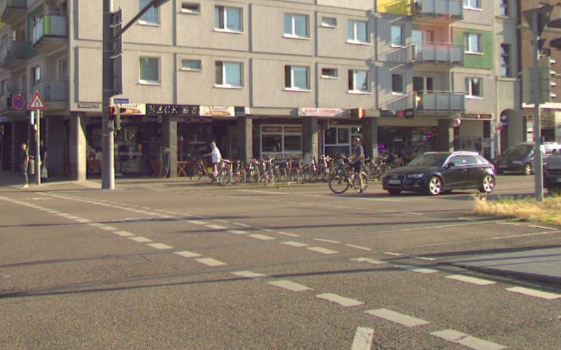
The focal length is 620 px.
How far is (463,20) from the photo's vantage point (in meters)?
42.1

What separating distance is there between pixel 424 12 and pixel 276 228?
30970 millimetres

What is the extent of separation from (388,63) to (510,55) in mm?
11670

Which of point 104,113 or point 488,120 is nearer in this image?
point 104,113

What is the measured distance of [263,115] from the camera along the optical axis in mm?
33808

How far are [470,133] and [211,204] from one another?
32.2 metres

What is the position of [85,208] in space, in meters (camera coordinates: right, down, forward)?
(-4.68, 0.84, 14.62)

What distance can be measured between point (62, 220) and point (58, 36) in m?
16.8

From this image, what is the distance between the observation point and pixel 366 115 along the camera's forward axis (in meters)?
37.1

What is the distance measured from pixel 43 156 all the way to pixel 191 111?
755 centimetres

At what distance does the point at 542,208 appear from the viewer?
1488 centimetres

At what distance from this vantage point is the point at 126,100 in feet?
78.2

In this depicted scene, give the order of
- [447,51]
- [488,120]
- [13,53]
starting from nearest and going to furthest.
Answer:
[13,53], [447,51], [488,120]

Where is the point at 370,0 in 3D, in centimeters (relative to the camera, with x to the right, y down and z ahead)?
(510, -984, 3721)

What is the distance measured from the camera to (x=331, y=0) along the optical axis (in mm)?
35445

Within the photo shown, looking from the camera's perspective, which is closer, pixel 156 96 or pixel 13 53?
pixel 156 96

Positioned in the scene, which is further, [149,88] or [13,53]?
[13,53]

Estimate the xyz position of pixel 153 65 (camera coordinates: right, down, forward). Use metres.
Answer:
(-6.06, -5.09, 29.12)

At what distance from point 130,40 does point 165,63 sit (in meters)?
2.03

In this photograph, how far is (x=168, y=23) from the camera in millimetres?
29268

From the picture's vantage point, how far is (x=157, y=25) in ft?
94.8

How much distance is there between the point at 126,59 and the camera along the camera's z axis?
91.6ft

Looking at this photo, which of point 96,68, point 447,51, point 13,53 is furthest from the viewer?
point 447,51
